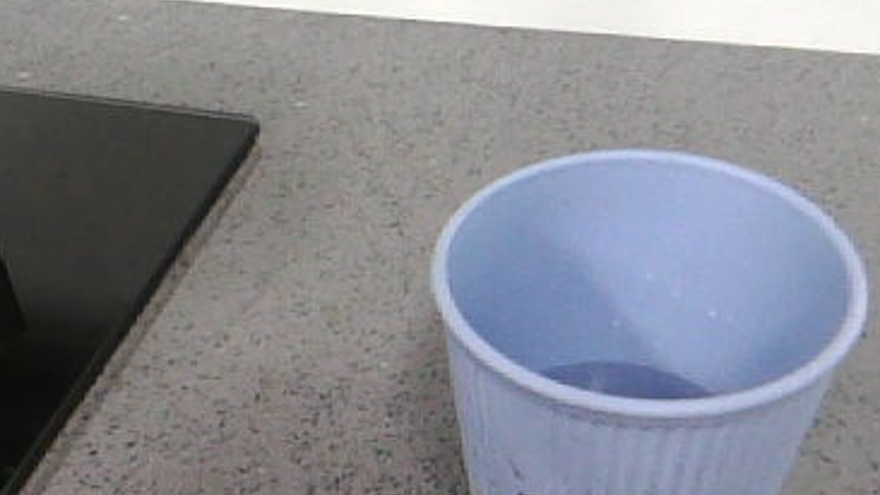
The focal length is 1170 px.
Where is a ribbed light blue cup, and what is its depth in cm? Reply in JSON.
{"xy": [655, 311], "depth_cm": 28.2}
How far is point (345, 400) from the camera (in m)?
0.369
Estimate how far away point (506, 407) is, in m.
0.225
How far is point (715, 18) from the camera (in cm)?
49.4
